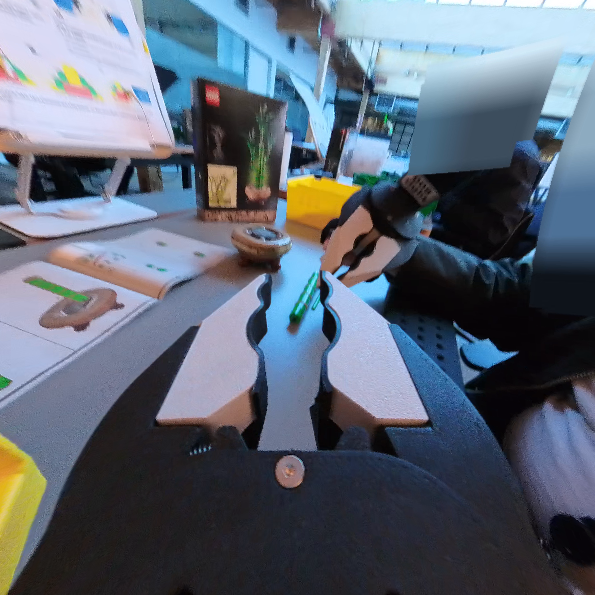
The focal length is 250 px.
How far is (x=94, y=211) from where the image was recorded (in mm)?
489

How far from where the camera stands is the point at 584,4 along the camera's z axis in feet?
12.055

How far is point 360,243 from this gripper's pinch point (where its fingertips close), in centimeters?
15.8

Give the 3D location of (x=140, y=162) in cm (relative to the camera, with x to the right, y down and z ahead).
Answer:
(-108.8, -94.0, 173.4)

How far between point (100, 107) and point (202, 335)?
53.4 cm

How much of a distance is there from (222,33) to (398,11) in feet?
10.906

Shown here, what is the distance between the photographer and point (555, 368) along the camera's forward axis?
0.304m

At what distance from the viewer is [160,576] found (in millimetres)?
38

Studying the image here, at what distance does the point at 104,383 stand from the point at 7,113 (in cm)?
38.3

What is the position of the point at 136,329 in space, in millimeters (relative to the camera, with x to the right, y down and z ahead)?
(-171, 34, 266)

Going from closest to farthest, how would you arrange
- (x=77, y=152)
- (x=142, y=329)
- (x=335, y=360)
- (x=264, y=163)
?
(x=335, y=360)
(x=142, y=329)
(x=77, y=152)
(x=264, y=163)

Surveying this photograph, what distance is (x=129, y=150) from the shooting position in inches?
17.23

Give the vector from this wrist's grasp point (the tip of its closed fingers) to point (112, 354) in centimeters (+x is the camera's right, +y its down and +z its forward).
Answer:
(-17.3, 6.8, 8.2)

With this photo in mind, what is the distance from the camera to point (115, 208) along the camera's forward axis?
21.32 inches

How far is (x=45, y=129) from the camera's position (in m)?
0.346

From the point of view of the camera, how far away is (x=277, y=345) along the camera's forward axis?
0.285 m

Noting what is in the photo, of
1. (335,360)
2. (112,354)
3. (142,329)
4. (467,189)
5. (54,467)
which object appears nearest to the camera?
(335,360)

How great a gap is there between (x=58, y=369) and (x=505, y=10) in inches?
279.02

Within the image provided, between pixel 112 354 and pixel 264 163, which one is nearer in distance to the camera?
pixel 112 354

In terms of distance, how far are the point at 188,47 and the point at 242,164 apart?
574.8cm

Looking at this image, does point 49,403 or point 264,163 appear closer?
point 49,403

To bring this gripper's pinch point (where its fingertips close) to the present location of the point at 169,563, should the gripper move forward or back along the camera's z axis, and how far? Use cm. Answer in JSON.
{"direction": "back", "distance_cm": 11.3}

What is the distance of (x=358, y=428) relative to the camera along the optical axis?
60 millimetres

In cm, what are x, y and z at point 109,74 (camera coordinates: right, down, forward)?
(-31.4, -37.1, 41.6)

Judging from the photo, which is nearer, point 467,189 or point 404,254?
point 404,254

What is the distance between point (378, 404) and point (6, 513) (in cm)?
16.0

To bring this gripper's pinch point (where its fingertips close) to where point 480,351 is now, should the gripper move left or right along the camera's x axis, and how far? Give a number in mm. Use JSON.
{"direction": "right", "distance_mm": 372}
